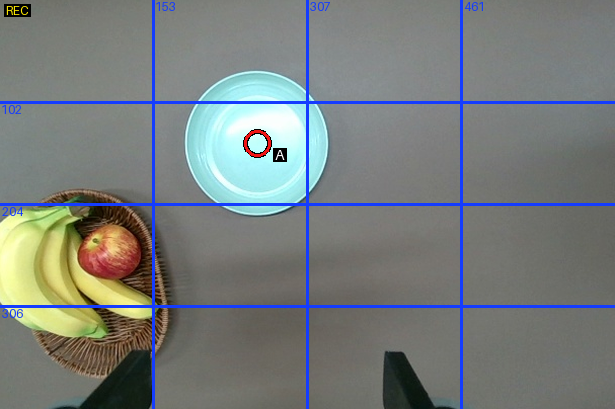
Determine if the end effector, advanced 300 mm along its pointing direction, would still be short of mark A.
Yes.
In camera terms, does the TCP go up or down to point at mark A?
Up.
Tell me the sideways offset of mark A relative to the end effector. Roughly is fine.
42 mm to the left.
